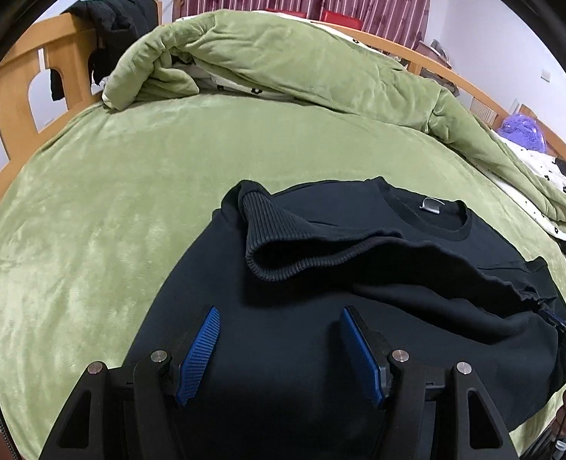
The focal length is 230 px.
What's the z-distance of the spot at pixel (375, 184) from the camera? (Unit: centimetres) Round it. 27 cm
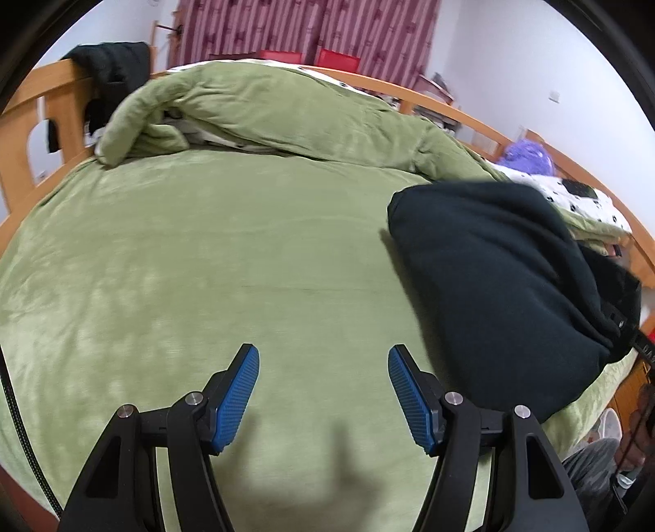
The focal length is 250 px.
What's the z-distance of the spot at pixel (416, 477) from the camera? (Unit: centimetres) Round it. 15 cm
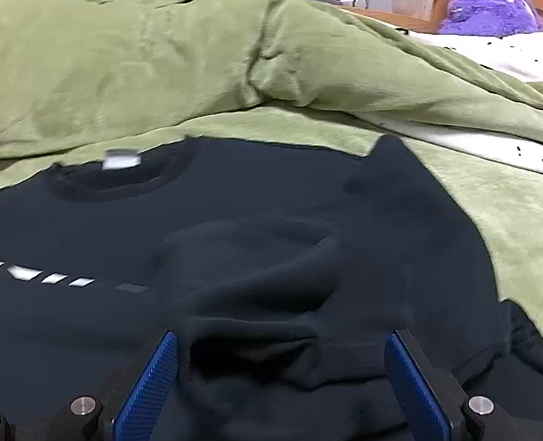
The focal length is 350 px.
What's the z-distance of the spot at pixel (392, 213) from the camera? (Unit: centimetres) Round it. 28 cm
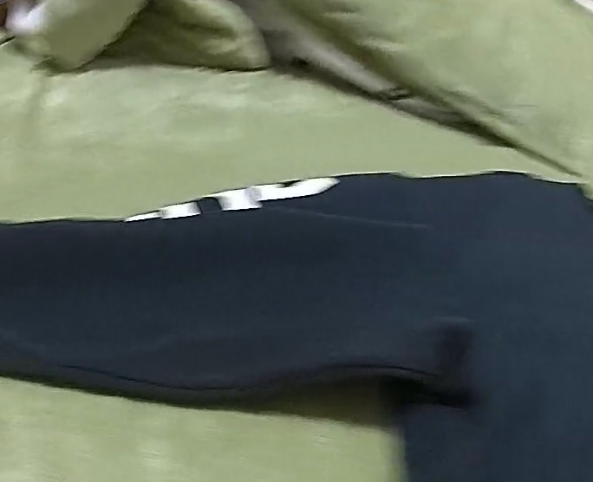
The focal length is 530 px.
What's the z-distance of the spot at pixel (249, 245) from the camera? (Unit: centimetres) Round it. 31 cm
